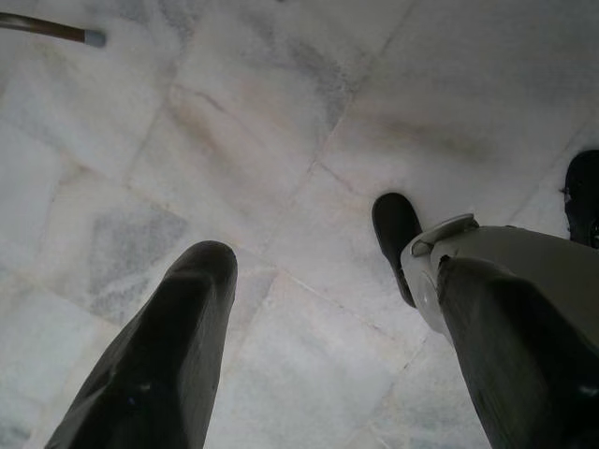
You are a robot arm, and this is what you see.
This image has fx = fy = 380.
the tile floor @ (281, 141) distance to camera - 25 inches.
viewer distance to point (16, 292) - 29 inches.
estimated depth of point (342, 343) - 26 inches.
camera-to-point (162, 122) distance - 26 inches.
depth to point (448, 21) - 23 inches.
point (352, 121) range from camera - 24 inches.
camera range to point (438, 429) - 26 inches.
